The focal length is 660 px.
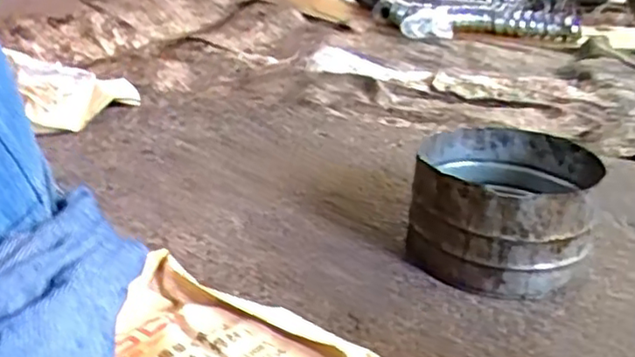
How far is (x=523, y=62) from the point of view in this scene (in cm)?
282.3

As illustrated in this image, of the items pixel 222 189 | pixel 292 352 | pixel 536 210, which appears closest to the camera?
pixel 292 352

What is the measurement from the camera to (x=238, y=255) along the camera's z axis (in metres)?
0.929

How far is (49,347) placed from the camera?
0.703ft

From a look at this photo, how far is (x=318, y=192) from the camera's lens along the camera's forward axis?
3.671ft

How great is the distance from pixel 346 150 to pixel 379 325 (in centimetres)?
62.4

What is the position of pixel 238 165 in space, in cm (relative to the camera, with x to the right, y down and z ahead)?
(-15.0, -2.4, 124.8)

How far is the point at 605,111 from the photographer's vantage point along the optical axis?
208.8cm

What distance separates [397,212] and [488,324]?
31.9cm

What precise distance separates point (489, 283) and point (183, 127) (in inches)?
32.42

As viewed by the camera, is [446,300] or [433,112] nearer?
[446,300]

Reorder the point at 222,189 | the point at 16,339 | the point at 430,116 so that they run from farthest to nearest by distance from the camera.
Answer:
the point at 430,116 → the point at 222,189 → the point at 16,339

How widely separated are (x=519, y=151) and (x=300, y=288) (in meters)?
0.409

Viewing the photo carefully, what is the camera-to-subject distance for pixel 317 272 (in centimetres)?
88.5

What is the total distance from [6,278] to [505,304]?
731 millimetres

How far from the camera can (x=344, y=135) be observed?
56.45 inches

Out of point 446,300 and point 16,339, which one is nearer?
point 16,339

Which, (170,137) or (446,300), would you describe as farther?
(170,137)

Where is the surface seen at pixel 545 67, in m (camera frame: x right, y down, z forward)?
(0.935, -0.454, 2.697)

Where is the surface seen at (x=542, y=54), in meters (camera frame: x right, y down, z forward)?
(0.928, -0.510, 2.709)

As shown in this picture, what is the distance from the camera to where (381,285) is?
869 millimetres

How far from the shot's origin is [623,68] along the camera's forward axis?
2480 mm

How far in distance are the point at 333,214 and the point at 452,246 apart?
10.19 inches
